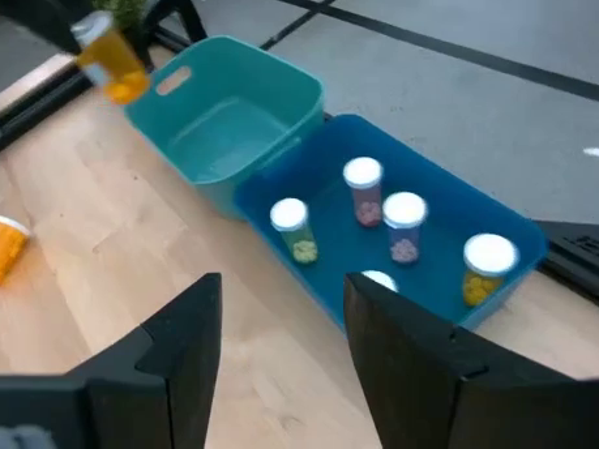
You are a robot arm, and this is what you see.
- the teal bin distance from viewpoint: 50.9 cm
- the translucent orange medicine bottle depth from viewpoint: 34.6 cm
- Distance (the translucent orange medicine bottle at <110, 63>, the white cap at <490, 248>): 31.0 cm
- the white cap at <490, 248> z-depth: 24.7 cm
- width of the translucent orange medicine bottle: 4.3 cm
